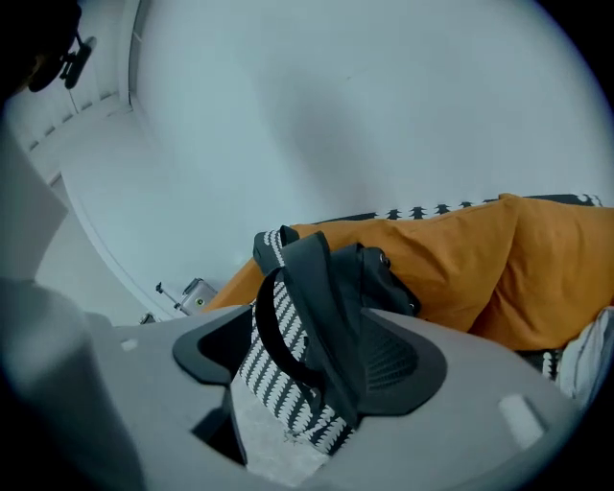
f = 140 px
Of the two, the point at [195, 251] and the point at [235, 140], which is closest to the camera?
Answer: The point at [235, 140].
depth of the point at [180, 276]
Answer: 119.5 centimeters.
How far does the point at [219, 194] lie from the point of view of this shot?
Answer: 85.5 centimeters.
